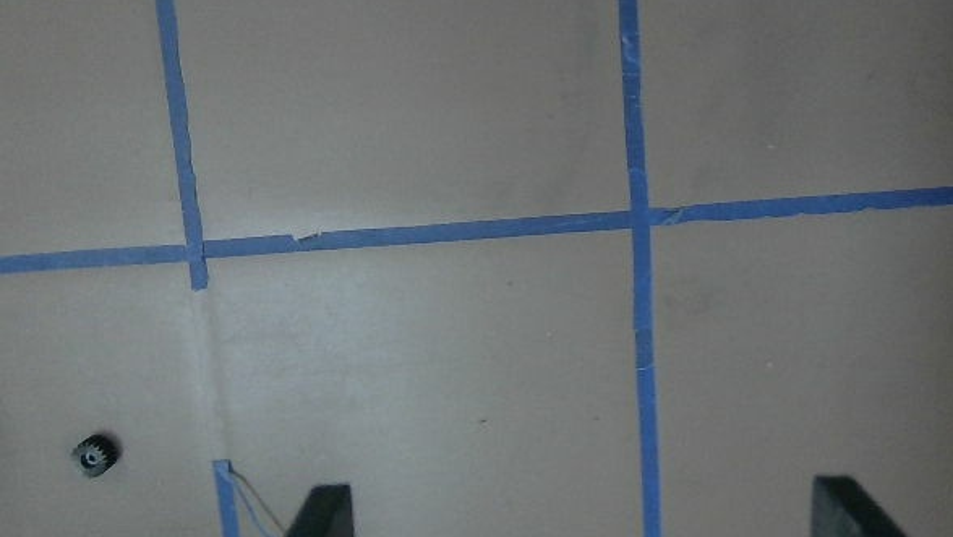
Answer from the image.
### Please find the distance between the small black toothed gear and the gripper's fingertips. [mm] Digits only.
379

